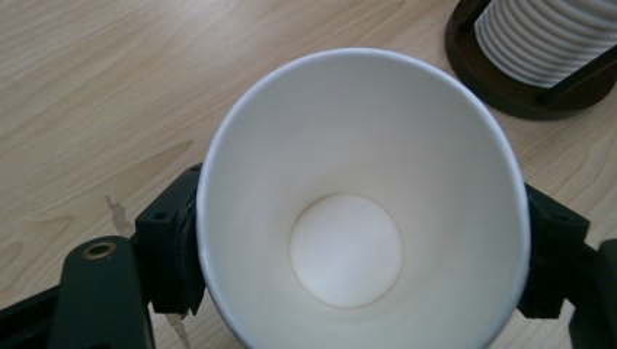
At what distance from the camera does the spot at pixel (50,249) appear? I need it in inches. No need to be exact.
=> 6
Tell me the distance from the camera to the spot at pixel (587,210). I need it in inches. No need to be exact.
=> 7
What's the distance between the spot at pixel (50,249) and the spot at pixel (130,50)? I need it in inches. No need to be exact.
=> 5
Let me know the depth of the spot at pixel (130,50). I need it in inches. No need to be exact.
=> 8
What is the distance between the spot at pixel (86,76) and the spot at pixel (434,57), measured point to point? I need it in inches. No need to be exact.
=> 9
How far into the scene is the spot at pixel (574,208), counting from the camera? I need it in inches. No need to be exact.
=> 7
Please compute the straight-line distance between the spot at pixel (165,175) and the spot at pixel (587,210). I need it in inches. No need to be exact.
=> 9
How far off is the spot at pixel (165,175) from whoever took this picture? I need it in inches. No need to be exact.
=> 7
